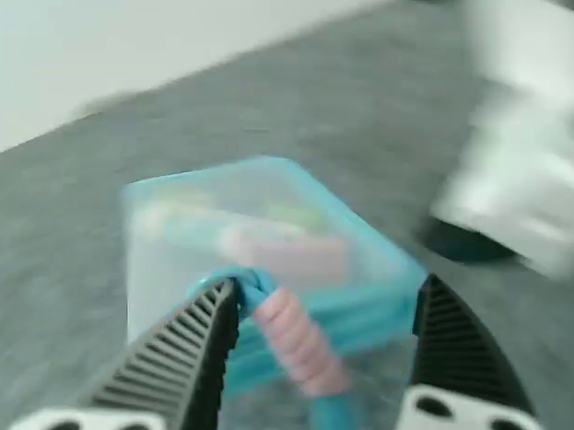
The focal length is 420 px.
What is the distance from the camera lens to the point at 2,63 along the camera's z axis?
0.367 m

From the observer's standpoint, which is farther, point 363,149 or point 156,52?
point 156,52

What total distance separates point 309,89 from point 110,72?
199 mm

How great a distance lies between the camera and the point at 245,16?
1.450ft

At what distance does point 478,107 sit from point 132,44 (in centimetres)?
33.0

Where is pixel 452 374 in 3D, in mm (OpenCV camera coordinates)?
(33, 32, 84)

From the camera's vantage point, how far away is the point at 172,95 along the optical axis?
43.2 cm

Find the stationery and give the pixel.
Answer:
[284, 250]

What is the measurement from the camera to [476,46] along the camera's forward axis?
43.0 cm

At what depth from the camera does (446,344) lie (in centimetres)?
9.3

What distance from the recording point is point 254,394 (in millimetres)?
225

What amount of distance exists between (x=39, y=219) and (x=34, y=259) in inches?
1.63

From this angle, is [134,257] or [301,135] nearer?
[134,257]

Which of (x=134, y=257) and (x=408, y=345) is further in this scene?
(x=134, y=257)

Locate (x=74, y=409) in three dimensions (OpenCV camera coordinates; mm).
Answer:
(-37, 33, 71)

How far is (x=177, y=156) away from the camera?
0.367 meters

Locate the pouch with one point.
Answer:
(257, 213)

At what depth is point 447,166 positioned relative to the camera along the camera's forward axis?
321 millimetres

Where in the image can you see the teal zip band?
[376, 309]

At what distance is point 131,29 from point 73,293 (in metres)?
0.259
